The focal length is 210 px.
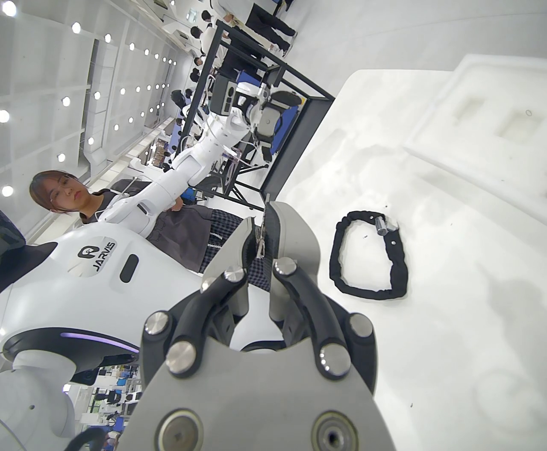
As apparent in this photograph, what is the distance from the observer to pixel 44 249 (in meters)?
0.383

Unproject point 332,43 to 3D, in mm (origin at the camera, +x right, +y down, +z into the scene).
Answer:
(730, -1908, 2123)

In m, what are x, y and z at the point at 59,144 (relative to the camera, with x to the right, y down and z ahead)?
(-4.534, -1.645, 4.268)

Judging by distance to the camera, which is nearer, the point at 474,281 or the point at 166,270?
the point at 474,281

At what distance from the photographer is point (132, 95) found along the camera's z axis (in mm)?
5665

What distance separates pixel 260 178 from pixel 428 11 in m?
2.135

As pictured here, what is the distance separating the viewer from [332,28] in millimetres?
2230

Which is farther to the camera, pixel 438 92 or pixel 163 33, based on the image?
pixel 163 33

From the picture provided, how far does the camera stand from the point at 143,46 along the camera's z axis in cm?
537.0

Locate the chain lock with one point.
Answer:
(398, 264)

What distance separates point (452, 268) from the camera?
32.3 centimetres

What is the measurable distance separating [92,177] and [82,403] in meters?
5.110

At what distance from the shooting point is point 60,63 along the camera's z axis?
3.482 meters

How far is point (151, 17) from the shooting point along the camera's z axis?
16.553ft

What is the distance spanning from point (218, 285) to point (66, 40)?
593.0 centimetres

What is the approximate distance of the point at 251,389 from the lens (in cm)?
5.1

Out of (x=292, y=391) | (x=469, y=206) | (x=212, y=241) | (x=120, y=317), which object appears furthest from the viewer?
(x=212, y=241)

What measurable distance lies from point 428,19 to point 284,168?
1.284 meters
